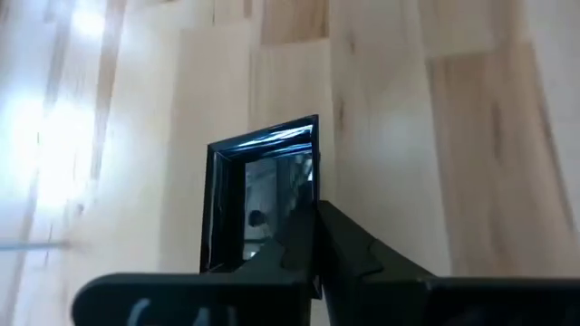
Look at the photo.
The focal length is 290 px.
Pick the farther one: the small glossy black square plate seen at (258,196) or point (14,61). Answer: Point (14,61) is further away.
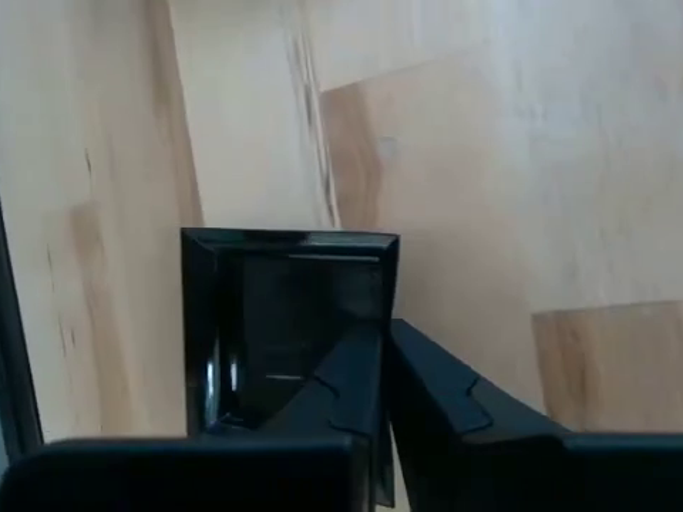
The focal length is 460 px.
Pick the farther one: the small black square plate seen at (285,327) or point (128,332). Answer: Point (128,332) is further away.
